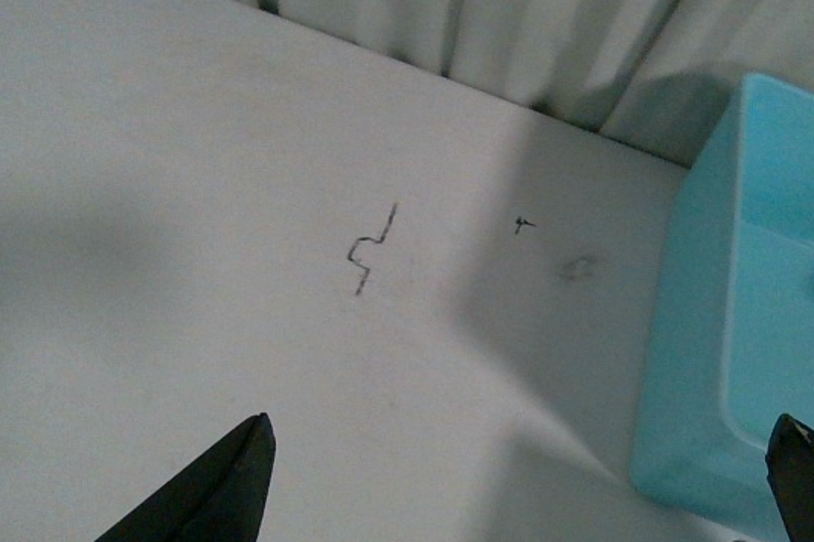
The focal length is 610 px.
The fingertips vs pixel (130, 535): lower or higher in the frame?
The fingertips are higher in the frame.

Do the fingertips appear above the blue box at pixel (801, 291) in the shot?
No.

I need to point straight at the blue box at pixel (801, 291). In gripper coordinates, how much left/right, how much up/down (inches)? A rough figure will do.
Move the gripper 9 inches right and 5 inches down.

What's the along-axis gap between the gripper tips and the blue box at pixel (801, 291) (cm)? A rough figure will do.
27 centimeters ahead.

